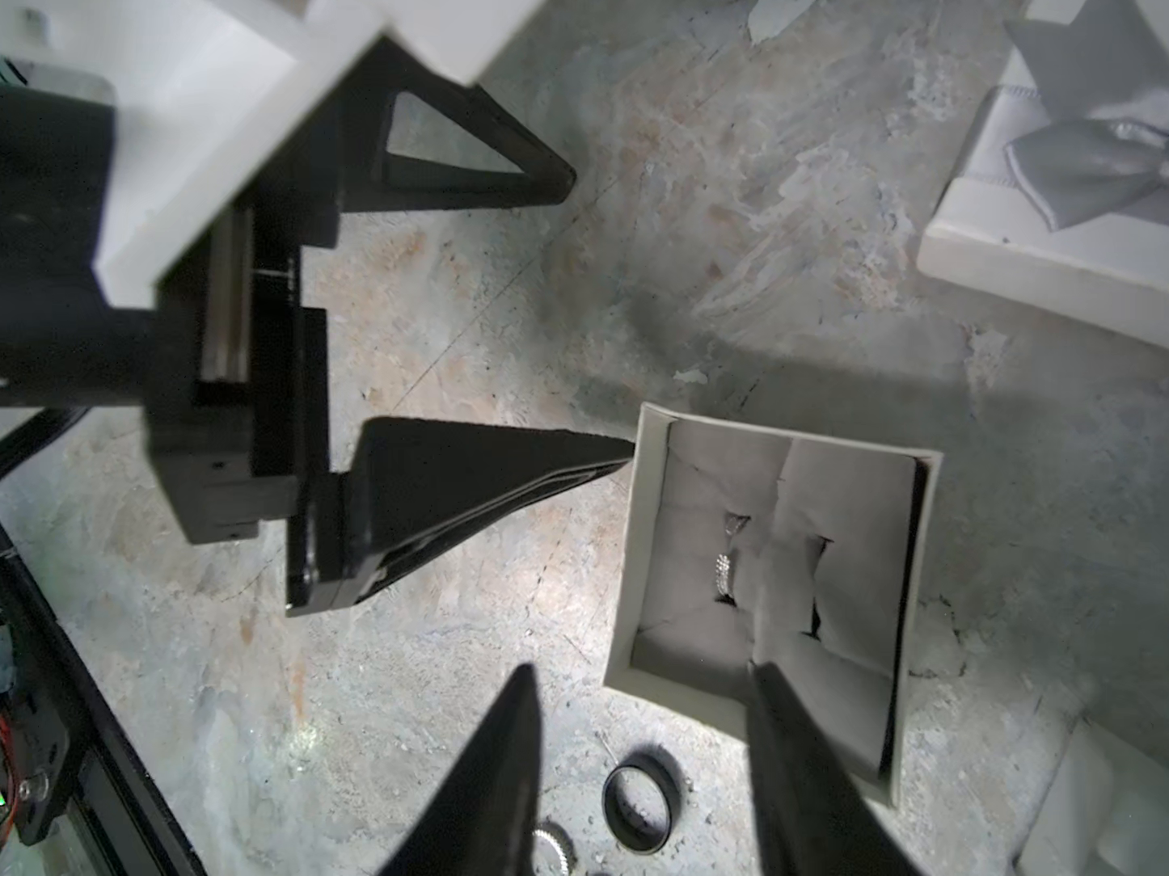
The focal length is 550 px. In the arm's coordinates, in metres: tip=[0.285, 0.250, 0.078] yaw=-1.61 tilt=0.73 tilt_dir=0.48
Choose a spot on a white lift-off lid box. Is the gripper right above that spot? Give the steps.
White lift-off lid box: at (1130, 275)
Going straight down, the gripper lands at: (729, 613)
Offset right in the image ≈ 0.087 m
Offset up in the image ≈ 0.071 m
Image right, in the arm's axes = (cos(yaw), sin(yaw)) = (cos(-1.61), sin(-1.61)) = (-0.039, -0.999)
Image up, in the arm's axes = (-sin(yaw), cos(yaw)) = (0.999, -0.039)
Move = offset right × image right + offset up × image up = 0.087 × (-0.039, -0.999) + 0.071 × (0.999, -0.039) = (0.068, -0.090) m
Goal = tip + move = (0.285, 0.250) + (0.068, -0.090) = (0.353, 0.160) m
Distance to move = √(0.068² + (-0.090)²) = 0.113 m
Lined up (within 0.02 m)? 0.113 ≥ 0.02, so no
